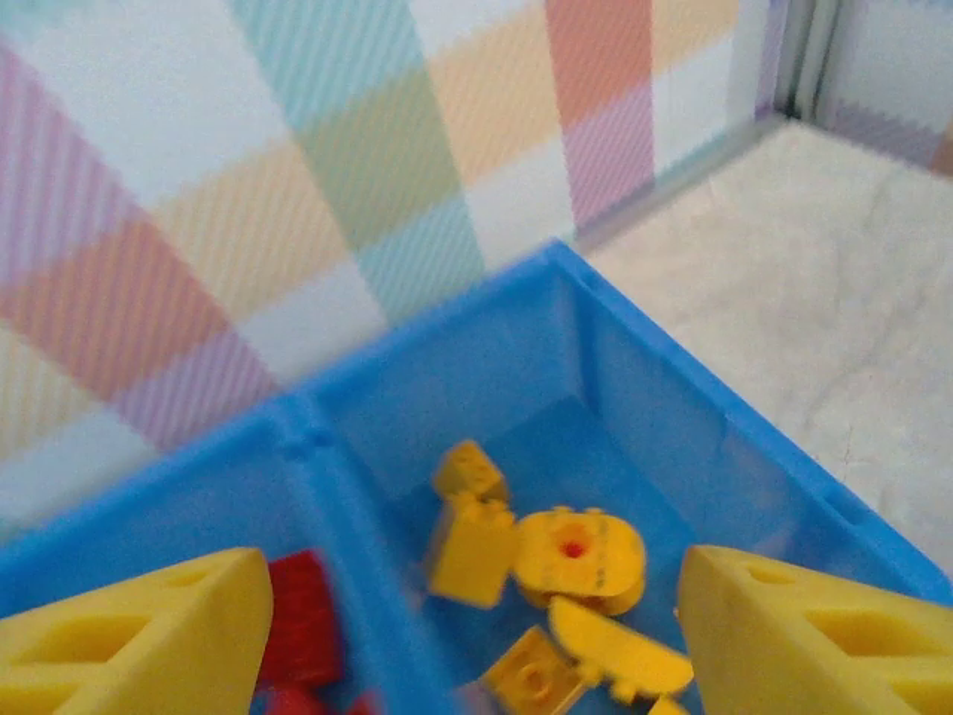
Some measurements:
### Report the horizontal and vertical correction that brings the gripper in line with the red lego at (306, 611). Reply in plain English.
3.1 in to the left and 6.3 in down to line up with the red lego at (306, 611).

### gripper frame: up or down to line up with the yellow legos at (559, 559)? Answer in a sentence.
To aim directly at the yellow legos at (559, 559), the end effector must shift, in its own frame, down.

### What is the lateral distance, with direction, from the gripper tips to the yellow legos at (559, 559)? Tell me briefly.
Probably 1.6 in to the right.

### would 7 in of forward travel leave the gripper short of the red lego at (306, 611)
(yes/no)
no

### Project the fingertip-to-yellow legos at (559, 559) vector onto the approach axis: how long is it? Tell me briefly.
Something like 5.3 in.

